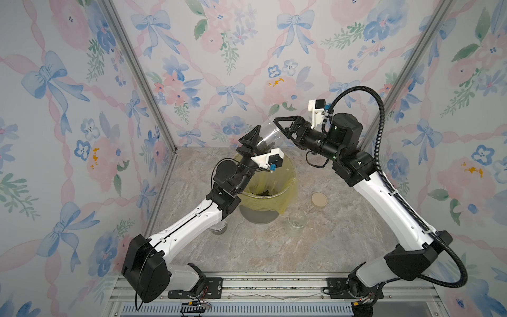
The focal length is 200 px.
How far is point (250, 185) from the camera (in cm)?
94.1
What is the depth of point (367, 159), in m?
0.484
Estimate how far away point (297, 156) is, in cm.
120.3
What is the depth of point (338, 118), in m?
0.471
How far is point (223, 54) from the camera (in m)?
0.854
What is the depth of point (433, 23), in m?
0.734
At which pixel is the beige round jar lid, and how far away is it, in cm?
(319, 199), 99.4 cm
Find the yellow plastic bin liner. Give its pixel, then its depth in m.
(270, 191), 0.968 m
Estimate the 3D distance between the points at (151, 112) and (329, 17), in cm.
91.4
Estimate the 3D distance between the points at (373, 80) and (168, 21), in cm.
92.1
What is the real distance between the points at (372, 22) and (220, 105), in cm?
73.6
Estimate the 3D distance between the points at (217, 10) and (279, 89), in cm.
40.3
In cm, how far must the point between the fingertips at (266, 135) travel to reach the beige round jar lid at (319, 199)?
52.4
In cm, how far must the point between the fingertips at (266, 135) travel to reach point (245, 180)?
16.6
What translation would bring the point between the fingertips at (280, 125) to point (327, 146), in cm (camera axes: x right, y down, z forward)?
11.4, 7.8, -9.7
